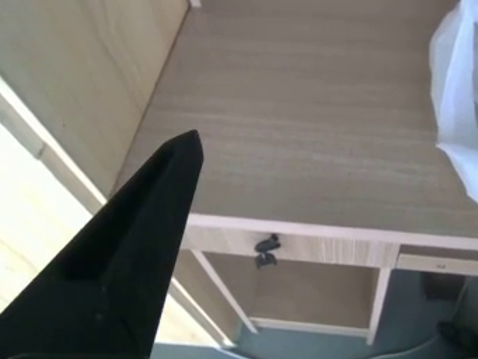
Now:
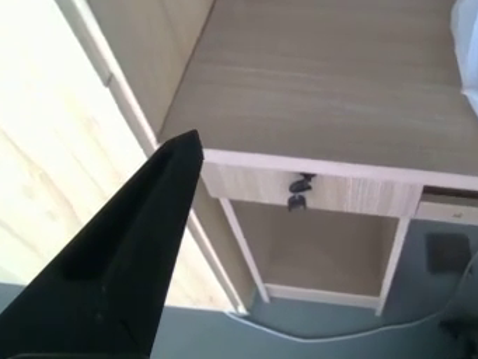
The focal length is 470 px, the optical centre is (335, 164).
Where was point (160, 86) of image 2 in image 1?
[110, 143]
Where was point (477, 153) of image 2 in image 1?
[457, 209]
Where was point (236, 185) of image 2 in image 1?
[204, 241]
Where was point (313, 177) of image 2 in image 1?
[281, 236]
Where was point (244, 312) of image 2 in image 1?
[231, 344]
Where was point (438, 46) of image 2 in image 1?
[415, 84]
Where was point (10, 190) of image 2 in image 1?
out of view
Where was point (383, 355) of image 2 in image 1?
out of view
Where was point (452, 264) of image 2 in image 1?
[446, 288]
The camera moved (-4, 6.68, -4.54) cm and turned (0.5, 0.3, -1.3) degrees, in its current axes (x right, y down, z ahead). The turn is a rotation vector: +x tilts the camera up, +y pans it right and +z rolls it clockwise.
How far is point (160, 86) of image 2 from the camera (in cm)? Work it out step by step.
In image 1: (110, 143)
Lens distortion: small
Corrected for the turn = (110, 143) rotated by (-0.5, -0.3, 1.3) degrees = (108, 142)
Parallax in y = 142 − 86 = 56 px
Pixels from centre = 142 − 164 = -22 px
Depth = (focal length × move down − pixels from centre × move ahead) / parallax = (470 × 6.68 − (-22) × (-4.54)) / 56 = (3139.6 − 99.88) / 56 = 3039.72 / 56 = 54.3 cm
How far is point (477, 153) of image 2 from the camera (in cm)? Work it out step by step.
In image 1: (457, 209)
Lens distortion: small
Corrected for the turn = (457, 209) rotated by (-0.5, -0.3, 1.3) degrees = (453, 216)
Parallax in y = 216 − 153 = 63 px
Pixels from centre = 216 − 164 = 52 px
Depth = (focal length × move down − pixels from centre × move ahead) / parallax = (470 × 6.68 − 52 × (-4.54)) / 63 = (3139.6 − (-236.08)) / 63 = 3375.68 / 63 = 53.6 cm
